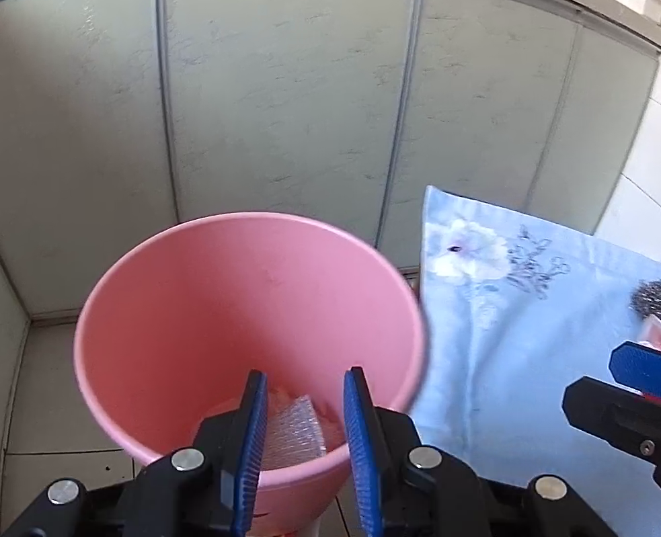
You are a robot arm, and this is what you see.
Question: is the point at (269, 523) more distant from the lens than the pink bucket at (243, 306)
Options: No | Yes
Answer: No

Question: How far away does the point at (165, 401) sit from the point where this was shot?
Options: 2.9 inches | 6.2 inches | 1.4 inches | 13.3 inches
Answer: 13.3 inches

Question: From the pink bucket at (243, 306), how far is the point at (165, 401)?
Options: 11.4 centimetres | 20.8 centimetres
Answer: 11.4 centimetres

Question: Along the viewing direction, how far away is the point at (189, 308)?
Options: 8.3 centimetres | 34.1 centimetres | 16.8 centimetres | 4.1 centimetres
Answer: 34.1 centimetres

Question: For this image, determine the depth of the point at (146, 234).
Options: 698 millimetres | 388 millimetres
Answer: 698 millimetres

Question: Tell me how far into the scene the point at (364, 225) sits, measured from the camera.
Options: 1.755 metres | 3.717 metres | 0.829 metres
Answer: 0.829 metres

